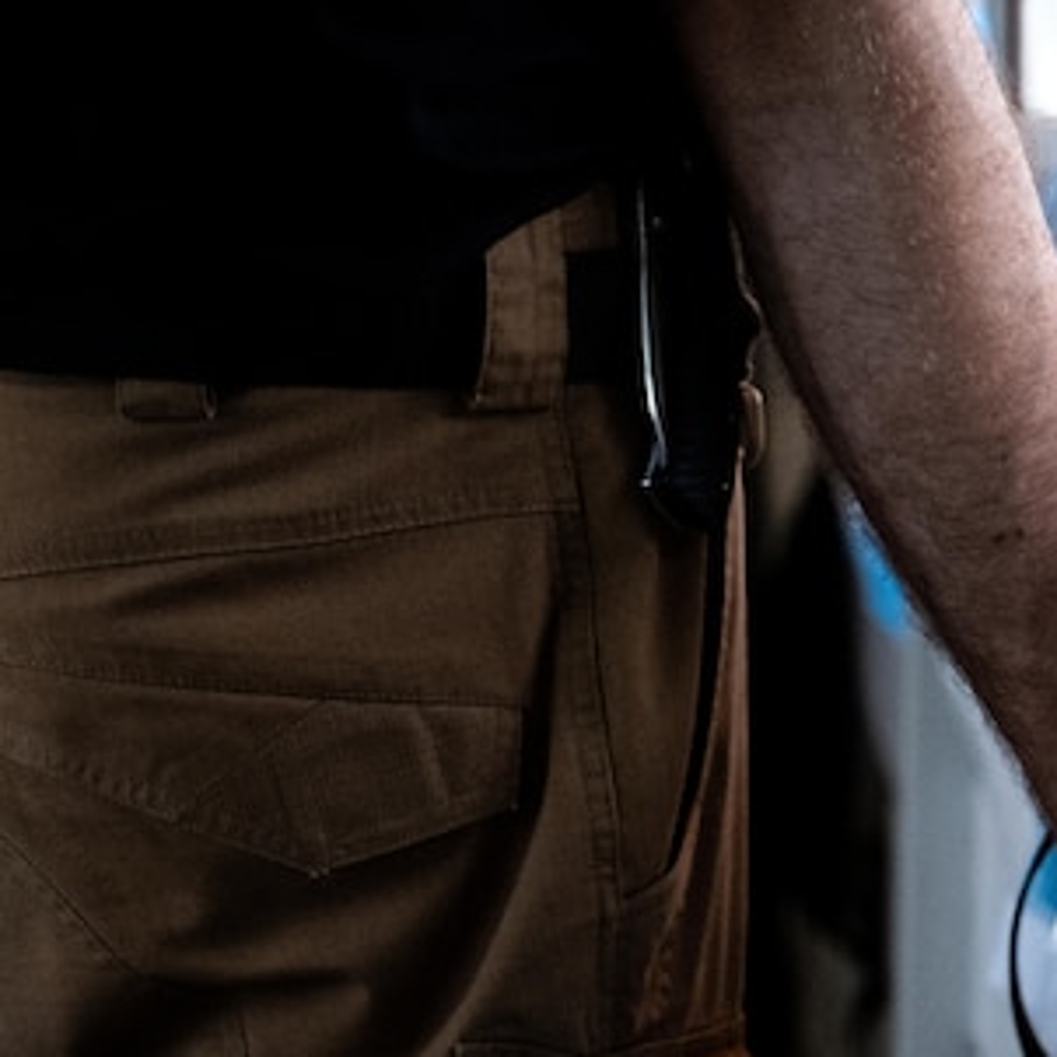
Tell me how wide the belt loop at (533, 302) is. 1.2 in
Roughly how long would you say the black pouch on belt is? 5.2 in
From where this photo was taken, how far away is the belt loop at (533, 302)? 44.6 in
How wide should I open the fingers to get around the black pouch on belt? 1.6 in
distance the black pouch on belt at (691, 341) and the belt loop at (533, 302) 2.5 in
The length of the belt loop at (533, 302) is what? 3.3 in
